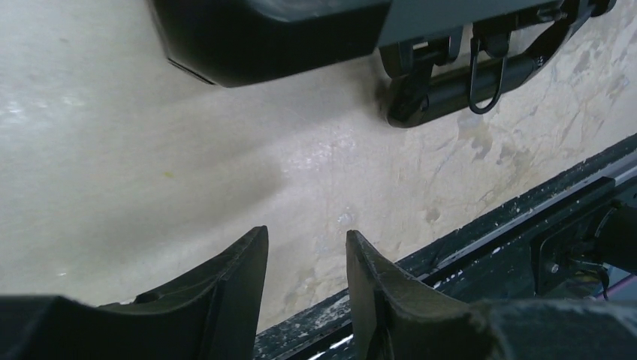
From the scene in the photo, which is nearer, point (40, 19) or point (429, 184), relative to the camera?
point (40, 19)

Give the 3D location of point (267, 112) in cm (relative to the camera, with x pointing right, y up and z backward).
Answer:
(-2.9, 3.7, -17.1)

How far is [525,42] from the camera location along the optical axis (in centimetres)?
23.4

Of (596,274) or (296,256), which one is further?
(596,274)

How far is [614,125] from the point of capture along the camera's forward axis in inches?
12.47

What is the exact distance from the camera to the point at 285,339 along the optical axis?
220 millimetres

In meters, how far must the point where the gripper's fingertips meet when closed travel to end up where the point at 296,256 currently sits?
0.062

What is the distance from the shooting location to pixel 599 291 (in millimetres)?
376

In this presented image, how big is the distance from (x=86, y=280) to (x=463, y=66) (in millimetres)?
240

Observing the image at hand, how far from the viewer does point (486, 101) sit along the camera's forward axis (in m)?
0.232

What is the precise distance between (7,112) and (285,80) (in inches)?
4.61

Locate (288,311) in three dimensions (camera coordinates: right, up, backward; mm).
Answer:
(-23, -87, -215)

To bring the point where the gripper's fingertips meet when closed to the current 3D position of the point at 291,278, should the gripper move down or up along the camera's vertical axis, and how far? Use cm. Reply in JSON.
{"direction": "down", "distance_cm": 3.8}

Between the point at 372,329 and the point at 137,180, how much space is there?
13.3 cm

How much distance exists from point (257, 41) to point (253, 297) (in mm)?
87

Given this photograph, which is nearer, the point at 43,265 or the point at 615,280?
the point at 43,265

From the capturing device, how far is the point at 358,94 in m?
0.191

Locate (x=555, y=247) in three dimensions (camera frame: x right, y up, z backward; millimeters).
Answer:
(230, -65, -317)

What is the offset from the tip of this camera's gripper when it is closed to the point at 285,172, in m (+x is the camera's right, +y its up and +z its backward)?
(-0.014, 0.029, -0.037)

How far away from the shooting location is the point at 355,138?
0.198m

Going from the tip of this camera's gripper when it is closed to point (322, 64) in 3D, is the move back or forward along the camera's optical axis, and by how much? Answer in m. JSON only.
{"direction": "back", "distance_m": 0.069}

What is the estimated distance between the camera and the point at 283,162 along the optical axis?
0.601 ft

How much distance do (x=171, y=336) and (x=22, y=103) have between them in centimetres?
13.6

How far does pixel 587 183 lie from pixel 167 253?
0.393m

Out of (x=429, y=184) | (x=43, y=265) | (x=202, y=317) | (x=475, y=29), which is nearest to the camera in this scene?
(x=202, y=317)

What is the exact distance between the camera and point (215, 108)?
160 millimetres

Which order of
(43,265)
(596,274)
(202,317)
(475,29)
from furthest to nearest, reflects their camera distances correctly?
(596,274) → (475,29) → (43,265) → (202,317)
